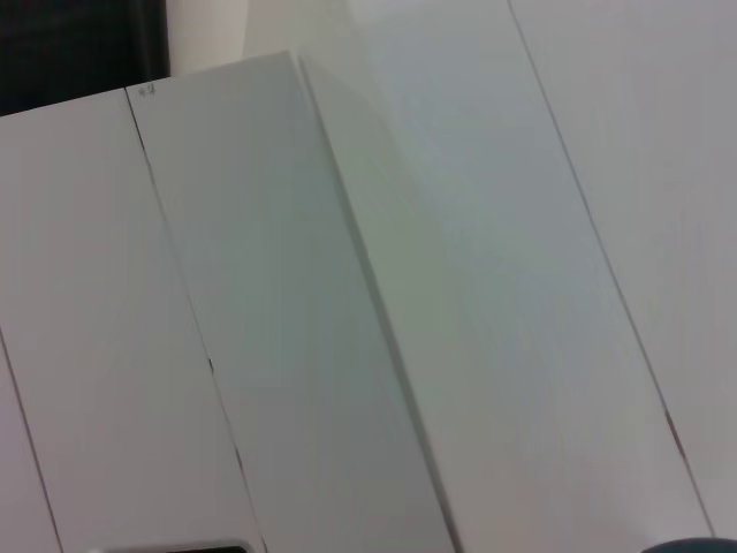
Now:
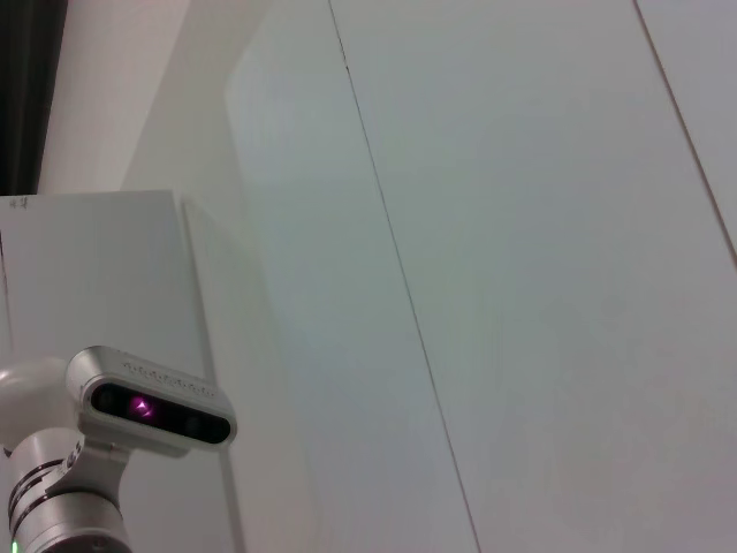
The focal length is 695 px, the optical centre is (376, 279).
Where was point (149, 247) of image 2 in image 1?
[276, 115]
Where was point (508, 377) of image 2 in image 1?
[685, 203]
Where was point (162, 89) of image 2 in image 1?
out of view
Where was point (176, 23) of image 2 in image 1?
out of view
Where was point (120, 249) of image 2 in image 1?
[249, 122]
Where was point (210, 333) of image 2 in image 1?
[348, 196]
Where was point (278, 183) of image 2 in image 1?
[392, 19]
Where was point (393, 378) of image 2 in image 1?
[544, 221]
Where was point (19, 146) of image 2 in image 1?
[144, 34]
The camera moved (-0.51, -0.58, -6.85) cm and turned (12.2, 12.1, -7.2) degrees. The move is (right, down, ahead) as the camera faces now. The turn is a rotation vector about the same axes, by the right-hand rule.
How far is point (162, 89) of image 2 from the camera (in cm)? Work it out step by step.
In image 1: out of view, so can't triangulate
Depth by eye ~ 150.4 cm
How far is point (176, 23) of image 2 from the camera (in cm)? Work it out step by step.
In image 1: out of view, so can't triangulate
Depth by eye ~ 138.9 cm
